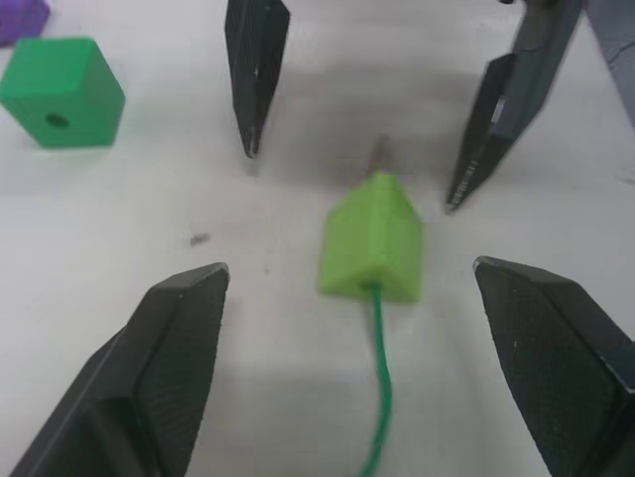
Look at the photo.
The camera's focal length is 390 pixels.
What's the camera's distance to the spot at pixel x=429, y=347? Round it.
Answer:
Approximately 12cm.
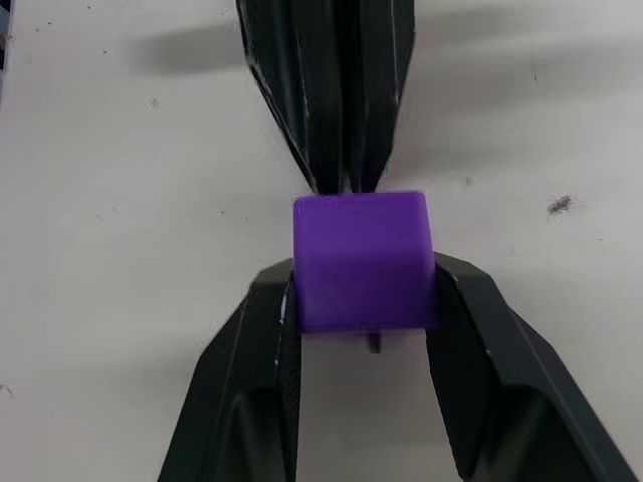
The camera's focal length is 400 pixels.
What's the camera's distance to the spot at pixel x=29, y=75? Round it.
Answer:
Approximately 13cm.
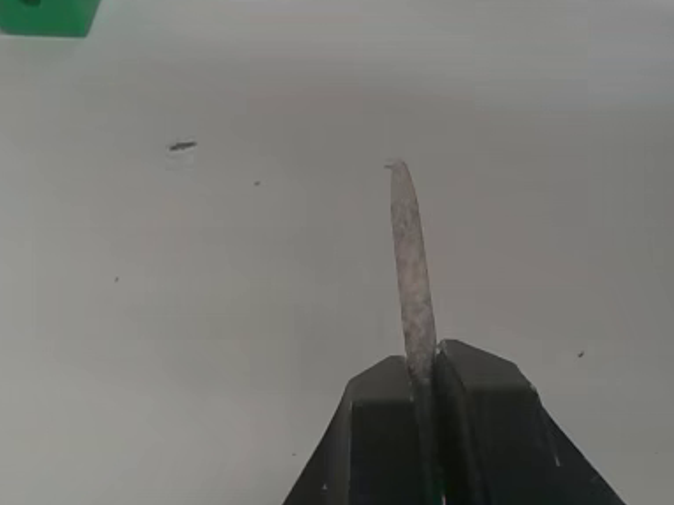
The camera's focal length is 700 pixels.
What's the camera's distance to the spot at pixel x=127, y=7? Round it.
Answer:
Approximately 24cm.
